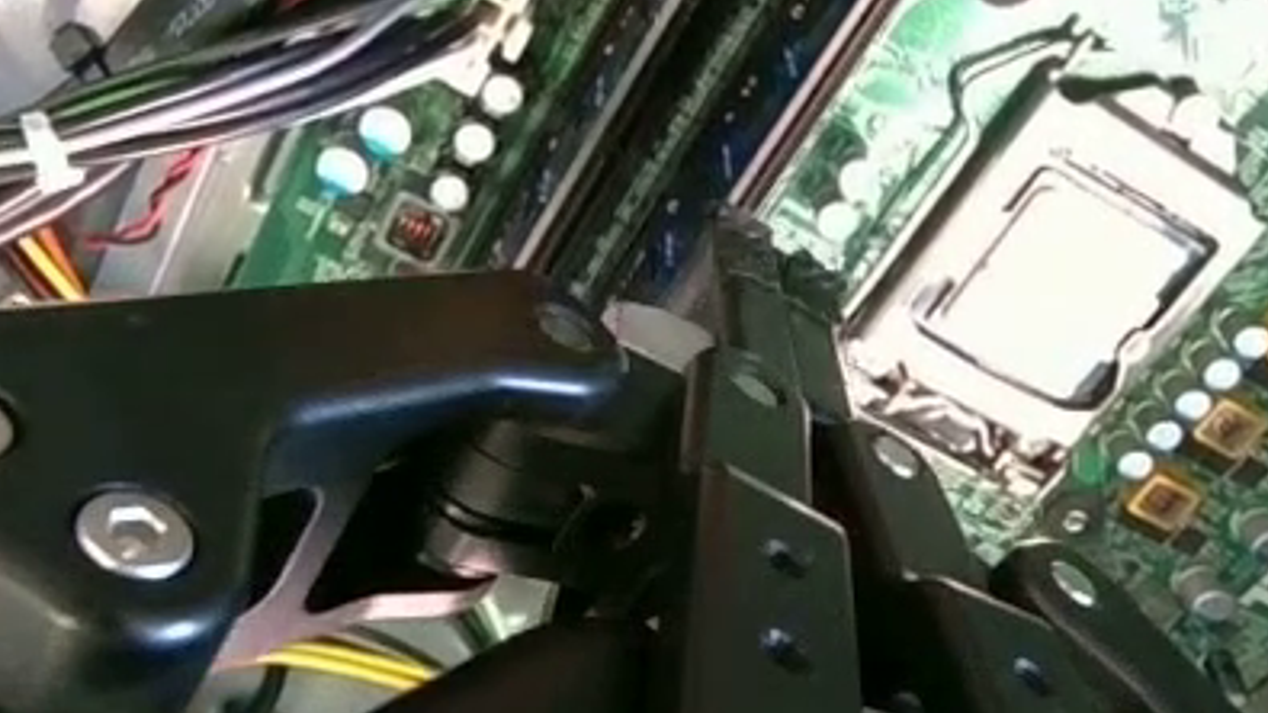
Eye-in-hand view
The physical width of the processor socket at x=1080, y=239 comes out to 5.5 cm.
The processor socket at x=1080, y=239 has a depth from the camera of 20.4 cm.
